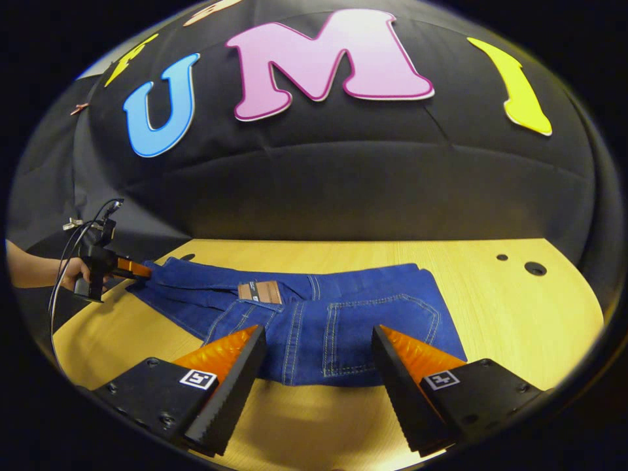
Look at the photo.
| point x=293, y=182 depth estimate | 15.8 in |
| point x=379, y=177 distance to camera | 13.8 in |
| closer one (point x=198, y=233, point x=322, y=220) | point x=322, y=220 |
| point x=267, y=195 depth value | 17.2 in |
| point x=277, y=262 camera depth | 17.5 in |
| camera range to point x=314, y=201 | 16.4 in |
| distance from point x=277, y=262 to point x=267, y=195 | 6.5 in |
